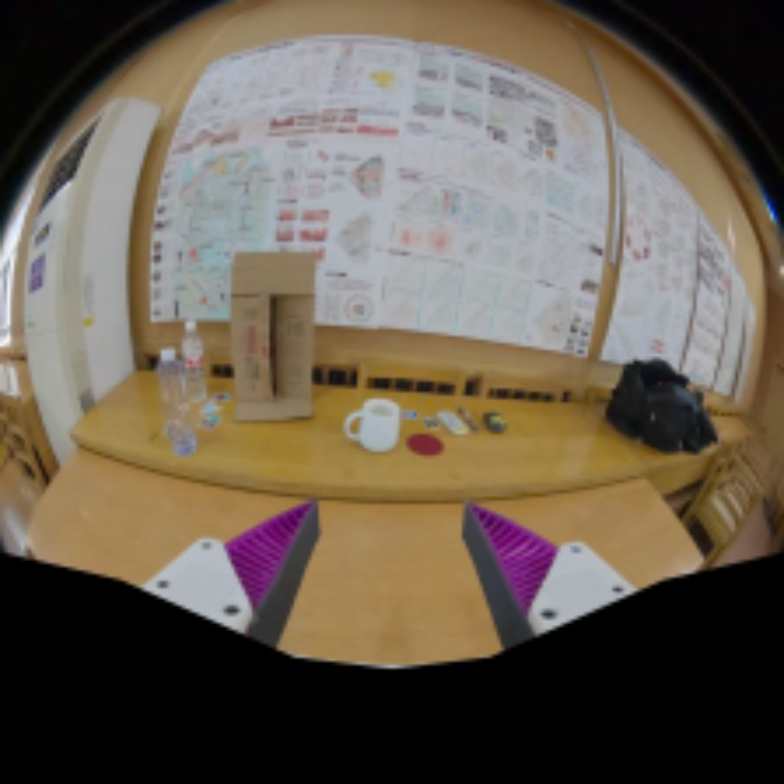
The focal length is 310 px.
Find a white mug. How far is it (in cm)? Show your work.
Position in the image: (379, 428)
Endpoints: (371, 400), (371, 449)
Size in the image = 449 − 400 = 49 px
Physical size ≈ 11.0 cm
Depth = focal length × physical size ÷ size in the image = 310 × 11.0 ÷ 49 = 69.6 cm
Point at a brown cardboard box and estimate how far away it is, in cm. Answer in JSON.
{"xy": [274, 295], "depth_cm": 72.0}
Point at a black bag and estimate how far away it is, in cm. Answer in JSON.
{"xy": [652, 404], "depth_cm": 74.7}
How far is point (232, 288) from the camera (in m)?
0.646
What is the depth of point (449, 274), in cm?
88.7
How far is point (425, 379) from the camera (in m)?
1.020
